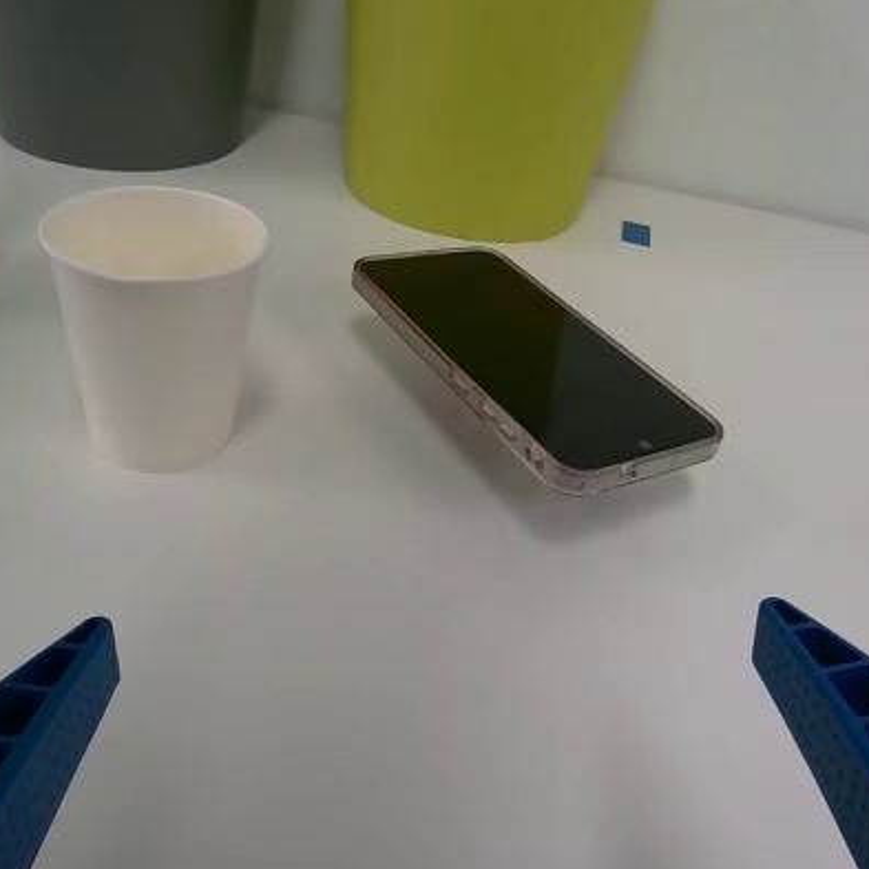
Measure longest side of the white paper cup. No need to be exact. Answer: 10 cm
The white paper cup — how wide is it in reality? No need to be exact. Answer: 6 cm
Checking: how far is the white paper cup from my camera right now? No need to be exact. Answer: 26 cm
